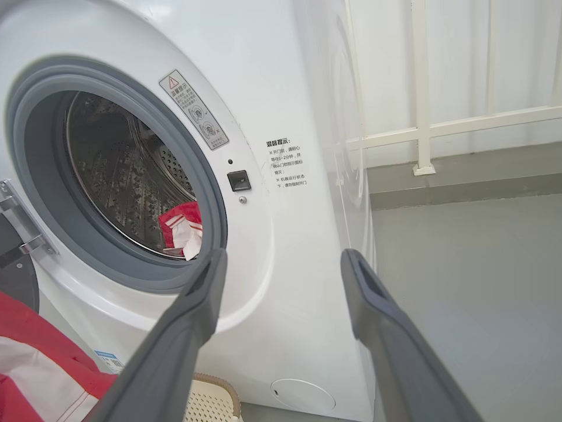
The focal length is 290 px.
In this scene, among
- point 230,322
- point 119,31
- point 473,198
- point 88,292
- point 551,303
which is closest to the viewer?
point 119,31

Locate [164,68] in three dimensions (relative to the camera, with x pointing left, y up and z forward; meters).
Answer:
(0.105, 0.128, 0.253)

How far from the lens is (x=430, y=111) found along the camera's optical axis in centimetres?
87.3

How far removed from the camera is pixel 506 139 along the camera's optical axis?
36.08 inches

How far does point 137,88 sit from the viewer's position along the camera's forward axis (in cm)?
27.2

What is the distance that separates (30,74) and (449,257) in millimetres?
853

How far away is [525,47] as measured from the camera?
2.416 feet

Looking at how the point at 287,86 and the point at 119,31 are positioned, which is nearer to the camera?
the point at 287,86

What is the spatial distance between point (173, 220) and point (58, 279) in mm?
212

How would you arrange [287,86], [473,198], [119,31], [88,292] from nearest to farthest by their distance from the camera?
[287,86], [119,31], [88,292], [473,198]

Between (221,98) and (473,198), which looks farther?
(473,198)

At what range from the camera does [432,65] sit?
810 millimetres

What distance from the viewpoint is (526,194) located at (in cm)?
81.5

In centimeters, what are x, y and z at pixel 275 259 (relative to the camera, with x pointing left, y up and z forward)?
(0.6, -5.2, 30.8)

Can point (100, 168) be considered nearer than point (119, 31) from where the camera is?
No

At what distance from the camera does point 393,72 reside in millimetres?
835

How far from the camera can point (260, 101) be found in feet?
0.739

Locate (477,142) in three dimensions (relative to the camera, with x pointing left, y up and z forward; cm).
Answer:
(-64.5, 22.6, 94.2)

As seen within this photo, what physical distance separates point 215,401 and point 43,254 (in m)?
0.369

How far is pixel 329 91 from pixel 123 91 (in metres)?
0.201

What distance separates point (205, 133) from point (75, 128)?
30.7 centimetres

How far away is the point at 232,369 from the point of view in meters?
0.451

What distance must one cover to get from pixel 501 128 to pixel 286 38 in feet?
3.271
